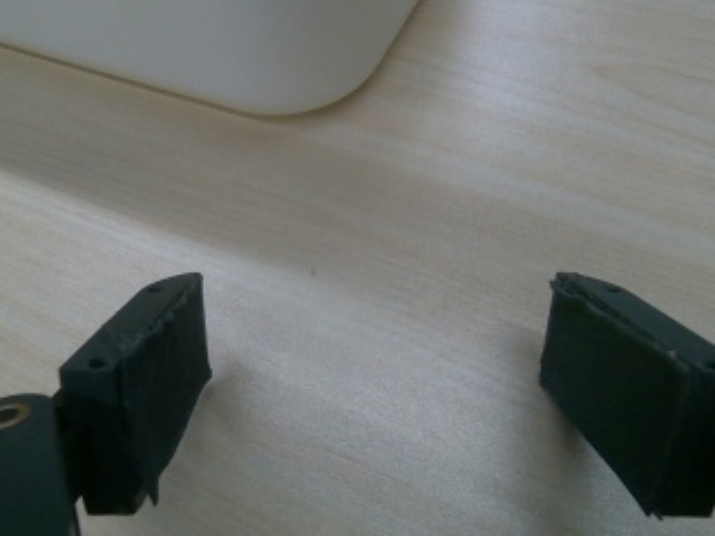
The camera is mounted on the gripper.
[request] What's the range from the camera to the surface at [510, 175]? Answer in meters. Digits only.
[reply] 0.136
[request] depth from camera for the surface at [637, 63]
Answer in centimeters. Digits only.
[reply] 15.9
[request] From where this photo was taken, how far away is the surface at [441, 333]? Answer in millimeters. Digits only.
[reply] 112
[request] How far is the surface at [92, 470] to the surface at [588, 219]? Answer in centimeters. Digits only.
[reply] 12.2
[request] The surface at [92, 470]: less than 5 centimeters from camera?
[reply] Nope.
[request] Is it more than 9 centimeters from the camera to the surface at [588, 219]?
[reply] Yep.
